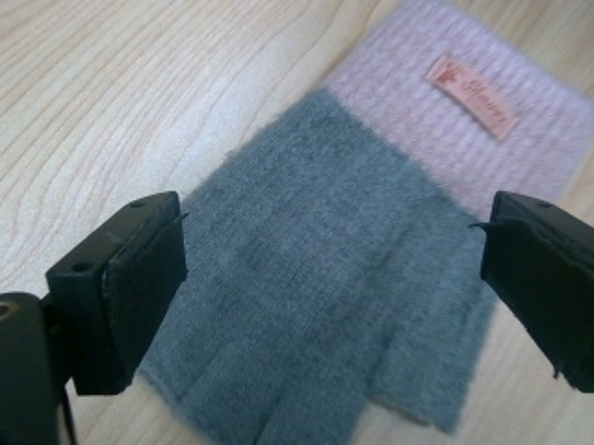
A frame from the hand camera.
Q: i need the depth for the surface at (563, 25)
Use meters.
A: 0.18 meters
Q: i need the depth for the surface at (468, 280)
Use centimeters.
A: 13 centimeters
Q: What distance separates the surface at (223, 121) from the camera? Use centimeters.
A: 15 centimeters
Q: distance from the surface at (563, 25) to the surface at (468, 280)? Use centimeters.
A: 14 centimeters
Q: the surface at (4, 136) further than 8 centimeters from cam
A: yes
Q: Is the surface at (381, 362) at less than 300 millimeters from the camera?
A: yes
